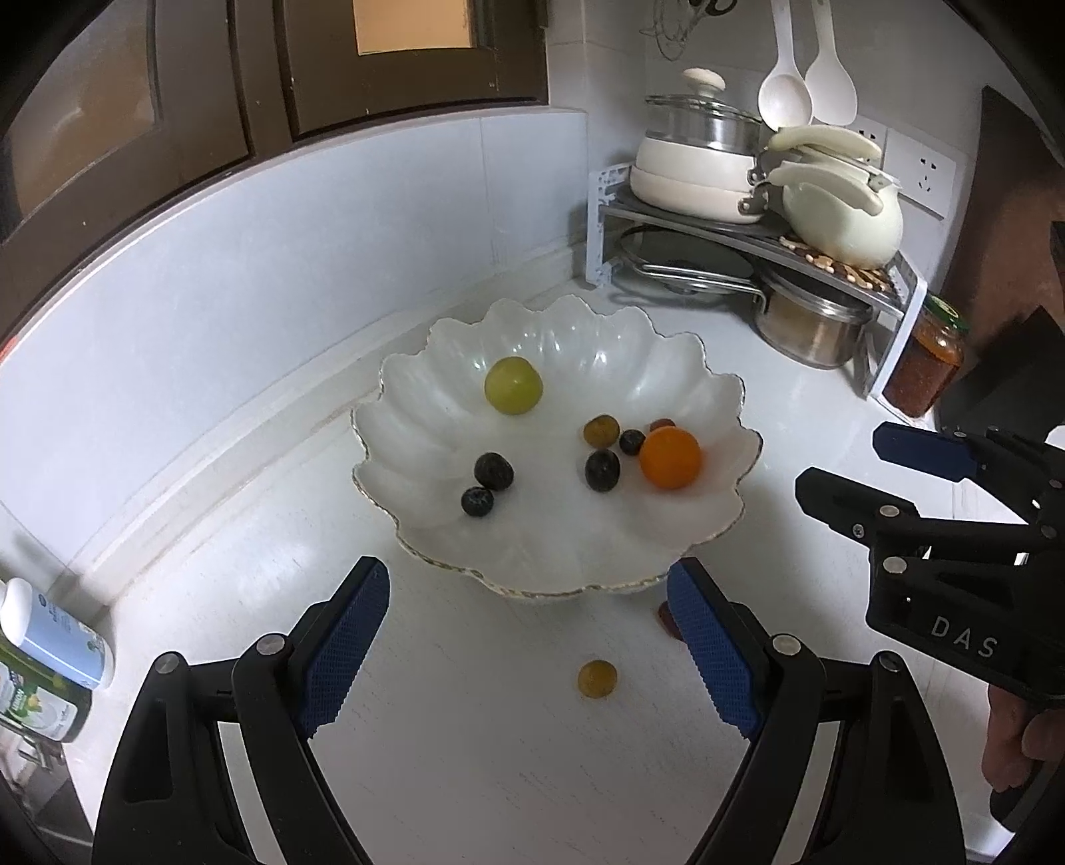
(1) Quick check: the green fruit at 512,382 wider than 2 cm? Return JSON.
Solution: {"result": true}
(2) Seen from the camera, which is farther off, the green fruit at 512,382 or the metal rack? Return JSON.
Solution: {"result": "metal rack"}
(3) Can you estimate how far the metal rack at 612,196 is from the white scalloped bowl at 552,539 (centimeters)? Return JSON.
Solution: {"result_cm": 41.4}
